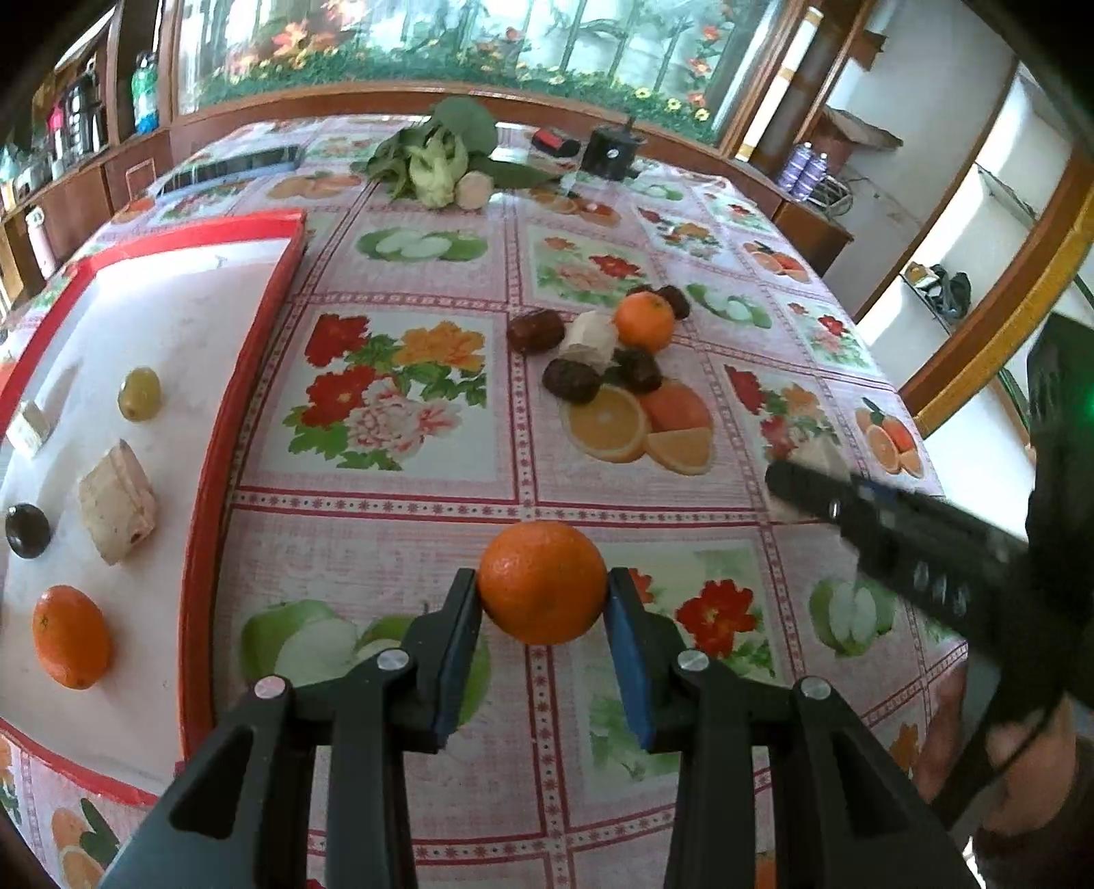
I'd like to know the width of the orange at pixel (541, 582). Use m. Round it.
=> 0.03m.
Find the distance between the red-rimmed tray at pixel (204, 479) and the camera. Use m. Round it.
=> 0.10m.
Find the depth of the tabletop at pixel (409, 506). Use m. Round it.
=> 0.15m.
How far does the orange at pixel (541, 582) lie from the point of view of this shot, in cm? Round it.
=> 10cm.
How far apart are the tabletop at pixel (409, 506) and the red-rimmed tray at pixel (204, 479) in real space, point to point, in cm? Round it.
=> 8cm.
